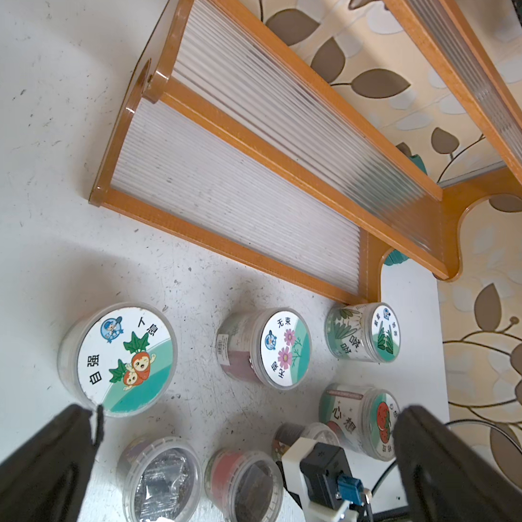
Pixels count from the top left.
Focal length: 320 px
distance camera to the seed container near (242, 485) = 33.6 cm
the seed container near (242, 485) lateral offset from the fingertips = Left by 0.4 cm
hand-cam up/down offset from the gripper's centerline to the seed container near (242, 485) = Down by 27.9 cm
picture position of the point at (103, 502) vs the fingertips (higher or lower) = Lower
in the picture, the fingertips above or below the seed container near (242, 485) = Above
